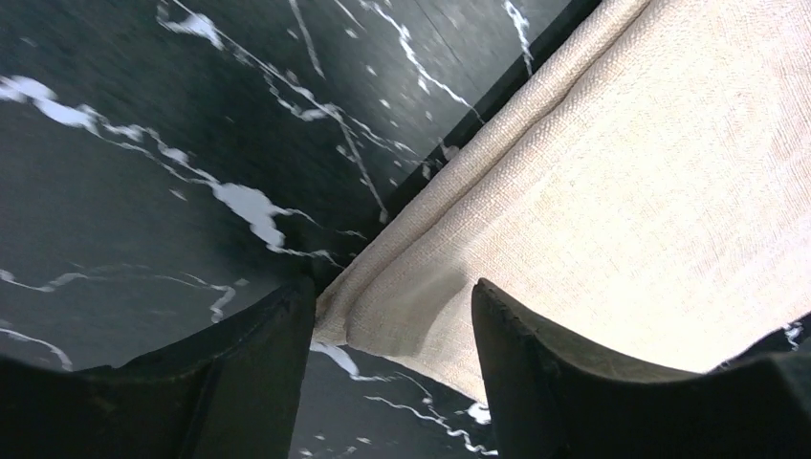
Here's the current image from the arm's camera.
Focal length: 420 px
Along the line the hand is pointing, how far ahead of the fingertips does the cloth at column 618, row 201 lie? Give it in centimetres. Roughly 3.3 cm.
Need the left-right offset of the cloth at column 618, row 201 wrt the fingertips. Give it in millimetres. 90 mm right, more or less.
